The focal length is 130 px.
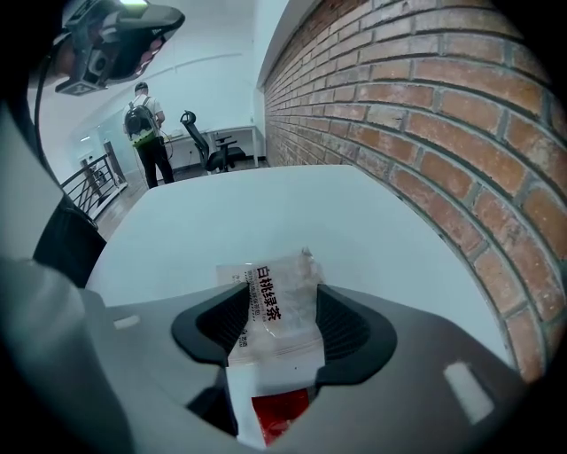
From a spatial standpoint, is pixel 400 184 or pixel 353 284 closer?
pixel 353 284

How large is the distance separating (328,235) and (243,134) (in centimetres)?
270.1

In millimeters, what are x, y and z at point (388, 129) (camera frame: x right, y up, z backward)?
(241, 211, -217)

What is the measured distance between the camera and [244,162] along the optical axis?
2508 mm

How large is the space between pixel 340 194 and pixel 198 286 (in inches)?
10.00

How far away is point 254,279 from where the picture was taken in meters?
0.12

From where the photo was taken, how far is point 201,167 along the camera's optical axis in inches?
96.40

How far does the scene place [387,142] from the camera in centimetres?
23.1

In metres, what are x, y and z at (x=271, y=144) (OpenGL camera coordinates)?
(-0.152, 1.108, -1.757)

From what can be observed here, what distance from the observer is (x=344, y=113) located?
0.34 metres

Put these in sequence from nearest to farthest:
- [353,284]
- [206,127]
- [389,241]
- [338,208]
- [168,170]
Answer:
[353,284]
[389,241]
[338,208]
[168,170]
[206,127]

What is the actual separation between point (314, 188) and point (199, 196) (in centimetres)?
22.1

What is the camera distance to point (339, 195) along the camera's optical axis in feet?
0.76

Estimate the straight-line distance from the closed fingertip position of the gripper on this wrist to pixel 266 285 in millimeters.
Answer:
14

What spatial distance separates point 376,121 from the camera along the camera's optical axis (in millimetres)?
238

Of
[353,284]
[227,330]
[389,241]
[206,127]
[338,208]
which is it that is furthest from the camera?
[206,127]

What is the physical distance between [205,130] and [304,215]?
2.57 metres

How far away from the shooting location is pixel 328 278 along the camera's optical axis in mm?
120

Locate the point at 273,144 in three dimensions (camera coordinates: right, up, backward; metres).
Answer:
(-0.116, 1.012, -1.606)

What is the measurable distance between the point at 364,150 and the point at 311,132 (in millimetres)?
380

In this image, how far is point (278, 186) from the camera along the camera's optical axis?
24.8 centimetres

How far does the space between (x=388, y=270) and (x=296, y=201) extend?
159 millimetres

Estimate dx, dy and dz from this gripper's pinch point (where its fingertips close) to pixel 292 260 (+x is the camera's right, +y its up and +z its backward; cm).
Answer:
(1.8, 1.3, -2.8)

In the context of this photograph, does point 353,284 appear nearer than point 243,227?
Yes

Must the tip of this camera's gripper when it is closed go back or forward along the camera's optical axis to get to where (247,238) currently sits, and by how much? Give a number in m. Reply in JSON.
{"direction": "forward", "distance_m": 0.050}

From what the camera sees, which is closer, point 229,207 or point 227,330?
point 227,330

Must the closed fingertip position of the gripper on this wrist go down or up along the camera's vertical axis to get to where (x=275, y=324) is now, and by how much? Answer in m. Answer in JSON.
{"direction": "down", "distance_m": 0.030}
